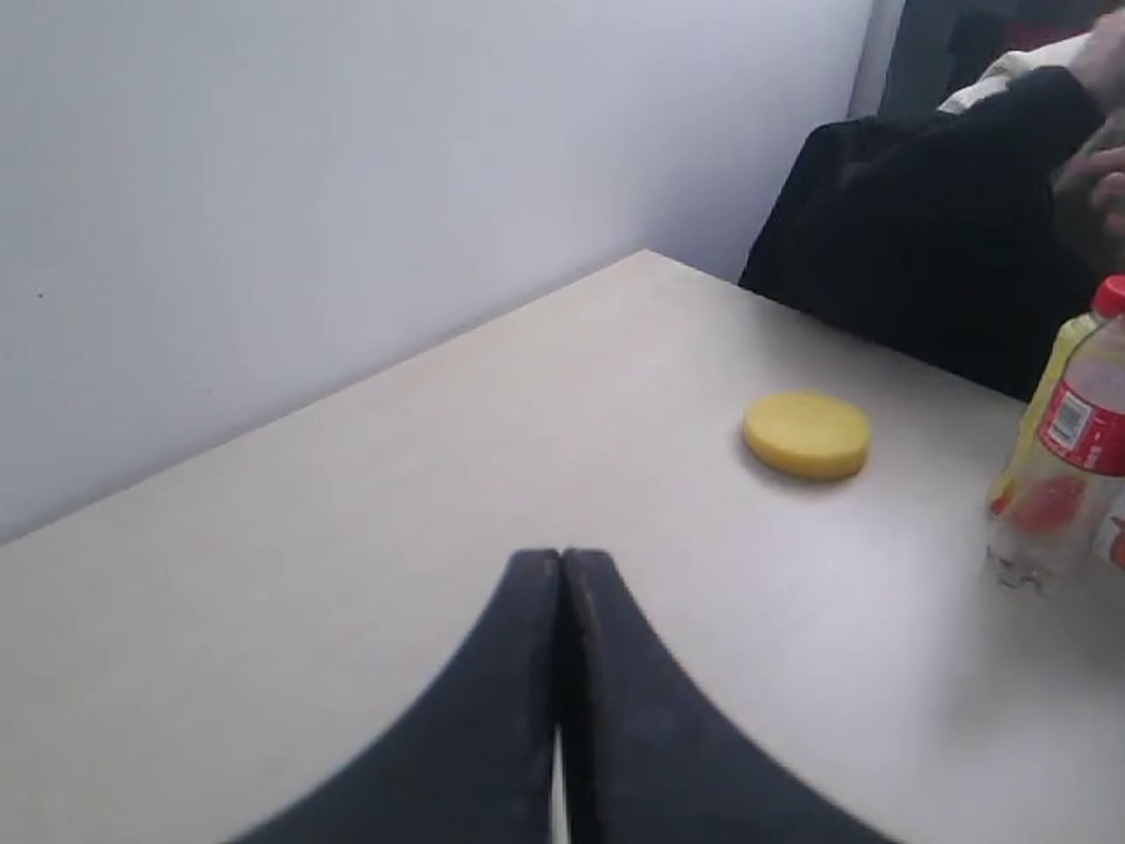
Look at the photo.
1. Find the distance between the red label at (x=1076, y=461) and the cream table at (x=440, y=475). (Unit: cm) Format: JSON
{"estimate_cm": 42.9}
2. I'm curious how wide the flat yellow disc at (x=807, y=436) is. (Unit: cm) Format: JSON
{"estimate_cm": 10.2}
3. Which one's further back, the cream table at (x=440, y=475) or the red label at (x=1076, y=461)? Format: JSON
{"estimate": "cream table"}
